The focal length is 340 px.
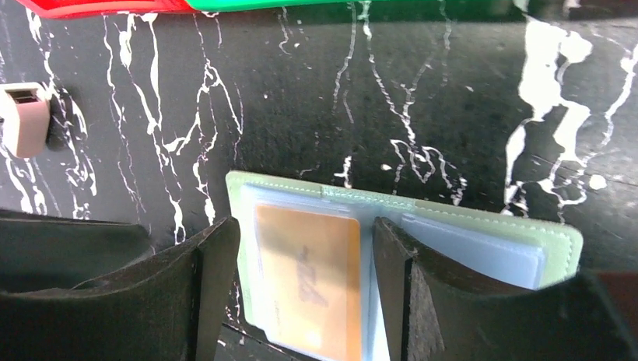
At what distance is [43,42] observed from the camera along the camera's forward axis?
9.87 inches

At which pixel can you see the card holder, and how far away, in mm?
(472, 255), 131 mm

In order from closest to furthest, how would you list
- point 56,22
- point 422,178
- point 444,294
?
point 444,294, point 422,178, point 56,22

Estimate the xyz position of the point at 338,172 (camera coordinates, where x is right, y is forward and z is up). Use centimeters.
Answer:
(0.9, 15.6, 0.4)

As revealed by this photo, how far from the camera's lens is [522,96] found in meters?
0.11

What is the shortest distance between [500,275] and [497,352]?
87mm

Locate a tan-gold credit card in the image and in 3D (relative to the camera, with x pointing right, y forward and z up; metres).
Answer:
[310,282], at (-0.005, 0.172, -0.052)

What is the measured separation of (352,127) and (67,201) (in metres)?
0.30

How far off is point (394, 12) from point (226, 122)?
102 millimetres

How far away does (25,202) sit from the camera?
0.37m

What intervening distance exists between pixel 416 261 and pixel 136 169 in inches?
8.56

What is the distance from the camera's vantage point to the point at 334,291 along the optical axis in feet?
0.55

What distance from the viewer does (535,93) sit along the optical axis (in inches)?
4.31

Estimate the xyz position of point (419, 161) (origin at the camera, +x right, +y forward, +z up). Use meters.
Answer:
(0.041, 0.136, 0.008)

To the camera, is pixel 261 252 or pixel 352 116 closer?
pixel 352 116

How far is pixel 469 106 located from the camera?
4.74 inches

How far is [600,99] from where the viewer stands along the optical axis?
0.10 m

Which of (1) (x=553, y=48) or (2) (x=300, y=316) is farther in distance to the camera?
(2) (x=300, y=316)

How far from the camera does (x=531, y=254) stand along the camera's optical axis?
0.395 ft
